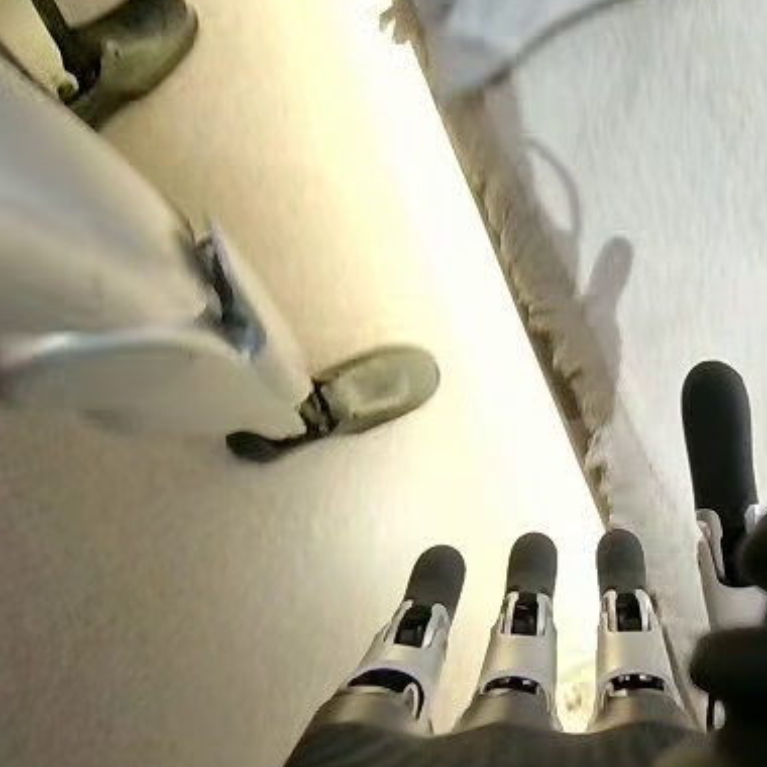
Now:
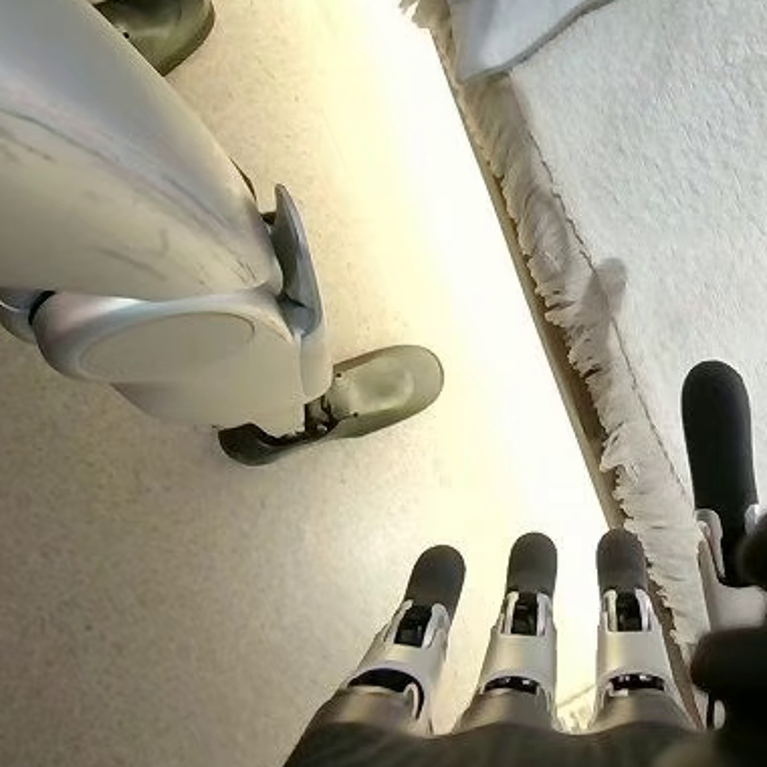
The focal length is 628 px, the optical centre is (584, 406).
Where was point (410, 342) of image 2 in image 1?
[407, 342]
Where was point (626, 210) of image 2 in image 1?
[600, 224]
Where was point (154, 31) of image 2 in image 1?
[142, 45]
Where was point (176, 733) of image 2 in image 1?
[200, 717]
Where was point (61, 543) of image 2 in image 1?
[83, 544]
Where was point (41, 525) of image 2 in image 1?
[63, 527]
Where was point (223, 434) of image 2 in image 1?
[228, 438]
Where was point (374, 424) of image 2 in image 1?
[373, 422]
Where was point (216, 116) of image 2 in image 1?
[208, 125]
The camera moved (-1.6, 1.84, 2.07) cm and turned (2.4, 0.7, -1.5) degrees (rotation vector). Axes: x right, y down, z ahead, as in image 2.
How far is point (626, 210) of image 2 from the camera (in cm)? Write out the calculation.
In image 1: (600, 224)
Lens distortion: small
Without the rotation = (600, 224) rotated by (-2.4, -0.7, 1.5) degrees = (597, 253)
Disparity in y = 253 - 210 = 43 px
Pixels from centre = 253 - 406 = -153 px
Depth = (focal length * move down - pixels from centre * move ahead) / disparity = (628 * 1.84 - (-153) * 2.07) / 43 = (1155.52 - (-316.71)) / 43 = 1472.23 / 43 = 34.2 cm
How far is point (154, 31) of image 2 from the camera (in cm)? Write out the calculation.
In image 1: (142, 45)
Lens distortion: small
Without the rotation = (142, 45) rotated by (-2.4, -0.7, 1.5) degrees = (150, 65)
Disparity in y = 65 - 31 = 34 px
Pixels from centre = 65 - 406 = -341 px
Depth = (focal length * move down - pixels from centre * move ahead) / disparity = (628 * 1.84 - (-341) * 2.07) / 34 = (1155.52 - (-705.87)) / 34 = 1861.39 / 34 = 54.7 cm
